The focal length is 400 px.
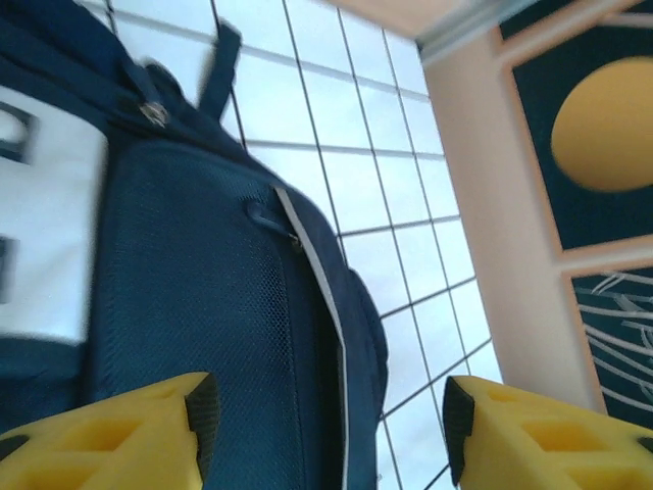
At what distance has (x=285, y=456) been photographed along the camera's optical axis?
0.668 ft

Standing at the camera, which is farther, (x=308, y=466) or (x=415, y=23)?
(x=415, y=23)

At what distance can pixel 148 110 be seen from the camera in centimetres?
22.5

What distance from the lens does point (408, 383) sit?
1.552ft

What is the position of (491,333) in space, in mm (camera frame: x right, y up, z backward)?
(296, -152, -713)

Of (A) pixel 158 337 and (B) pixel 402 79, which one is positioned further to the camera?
(B) pixel 402 79

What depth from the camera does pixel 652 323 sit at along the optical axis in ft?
1.863

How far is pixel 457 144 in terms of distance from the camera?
0.721m

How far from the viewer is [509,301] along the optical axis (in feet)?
2.268

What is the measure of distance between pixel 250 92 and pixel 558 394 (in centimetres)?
65.9

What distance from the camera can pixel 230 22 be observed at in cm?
39.7

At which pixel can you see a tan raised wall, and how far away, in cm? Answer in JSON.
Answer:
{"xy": [490, 184], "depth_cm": 69.2}

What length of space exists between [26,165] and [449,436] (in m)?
0.179

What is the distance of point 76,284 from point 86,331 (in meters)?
0.019

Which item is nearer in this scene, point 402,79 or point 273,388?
point 273,388

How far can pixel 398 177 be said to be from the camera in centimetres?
55.1

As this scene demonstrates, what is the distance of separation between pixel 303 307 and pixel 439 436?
0.354m

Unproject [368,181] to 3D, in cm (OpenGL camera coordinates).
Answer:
(5.5, 8.2, -50.1)
